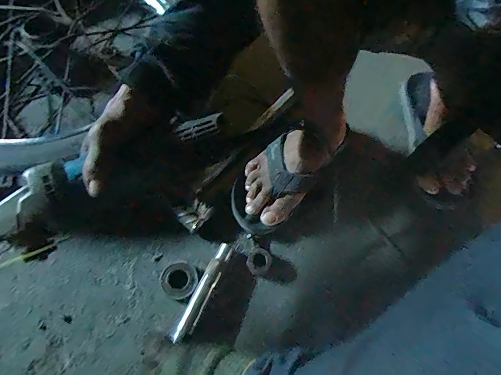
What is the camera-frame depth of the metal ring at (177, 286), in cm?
44.6
